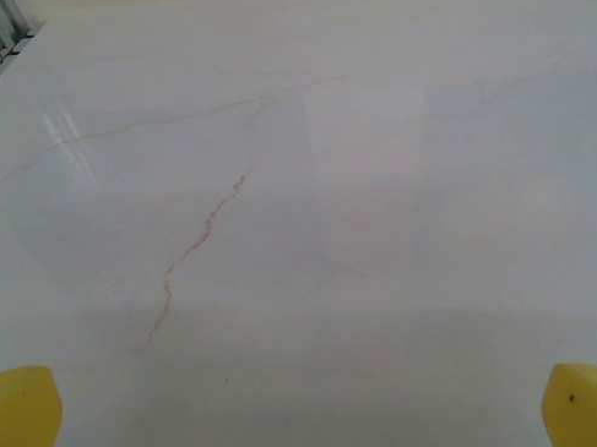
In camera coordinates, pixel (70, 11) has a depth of 17 inches.
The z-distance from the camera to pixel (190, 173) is 10 inches.
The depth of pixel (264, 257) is 8 inches.
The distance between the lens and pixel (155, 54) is 13 inches.
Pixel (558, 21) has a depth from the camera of 12 inches.
